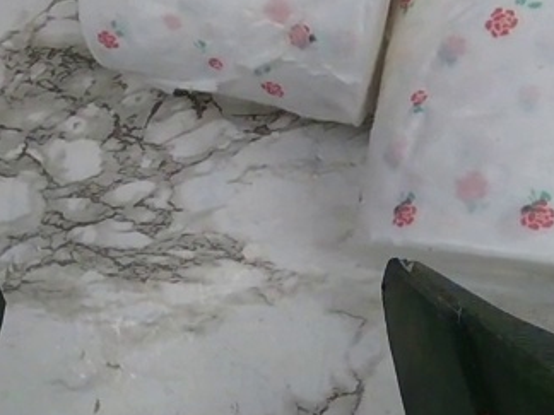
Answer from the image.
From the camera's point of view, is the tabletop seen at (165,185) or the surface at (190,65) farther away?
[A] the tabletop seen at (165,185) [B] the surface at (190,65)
[A] the tabletop seen at (165,185)
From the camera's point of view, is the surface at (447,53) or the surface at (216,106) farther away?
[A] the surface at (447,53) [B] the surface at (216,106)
[B] the surface at (216,106)
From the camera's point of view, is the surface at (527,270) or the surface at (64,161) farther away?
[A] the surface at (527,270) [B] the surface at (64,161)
[B] the surface at (64,161)
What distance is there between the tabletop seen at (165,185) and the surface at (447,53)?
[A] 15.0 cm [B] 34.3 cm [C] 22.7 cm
[A] 15.0 cm
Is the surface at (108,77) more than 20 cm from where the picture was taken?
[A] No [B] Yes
[B] Yes
